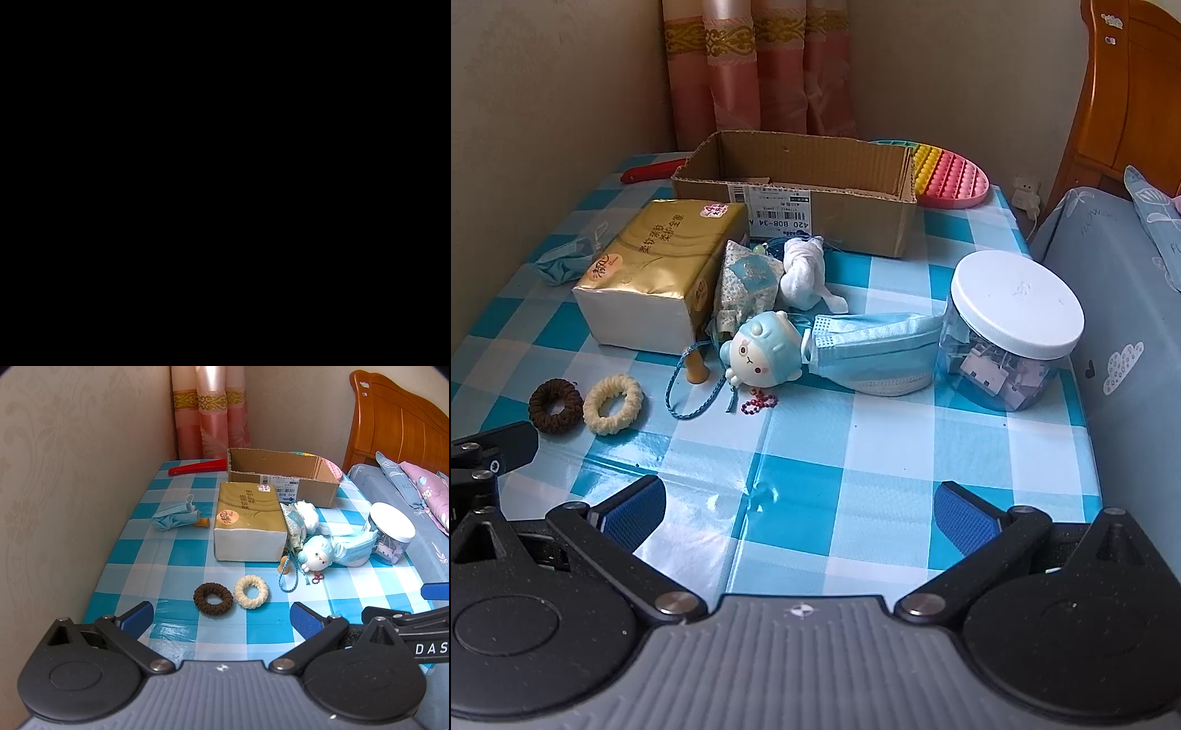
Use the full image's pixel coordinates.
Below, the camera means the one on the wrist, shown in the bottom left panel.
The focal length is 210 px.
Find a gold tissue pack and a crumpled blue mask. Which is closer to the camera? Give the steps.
Gold tissue pack: pixel (249, 522), depth ≈ 26.8 cm
Crumpled blue mask: pixel (173, 515), depth ≈ 33.2 cm
Comparison: 26.8 < 33.2
Answer: gold tissue pack
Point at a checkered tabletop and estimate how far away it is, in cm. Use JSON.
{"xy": [179, 550], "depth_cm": 32.2}
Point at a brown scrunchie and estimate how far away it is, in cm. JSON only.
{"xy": [213, 602], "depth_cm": 25.6}
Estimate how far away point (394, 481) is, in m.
0.770
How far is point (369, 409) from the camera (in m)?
0.736
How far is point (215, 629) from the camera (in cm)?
23.2
